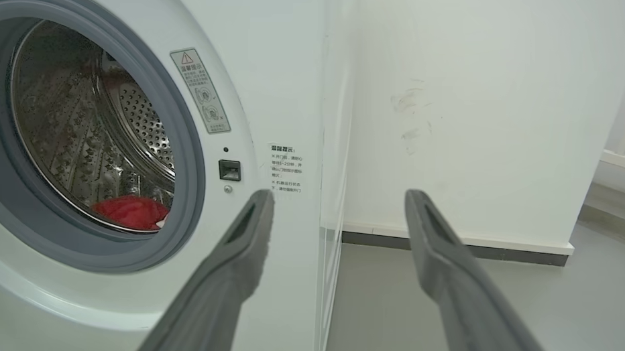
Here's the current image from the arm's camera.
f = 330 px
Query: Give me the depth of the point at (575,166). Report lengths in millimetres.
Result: 838
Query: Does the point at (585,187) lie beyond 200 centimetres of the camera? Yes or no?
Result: No
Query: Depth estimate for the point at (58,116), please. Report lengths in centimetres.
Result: 64.8
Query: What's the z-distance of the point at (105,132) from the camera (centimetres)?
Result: 76.1
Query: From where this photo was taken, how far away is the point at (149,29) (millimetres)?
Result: 317
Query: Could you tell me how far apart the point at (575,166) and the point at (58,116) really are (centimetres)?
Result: 120.6
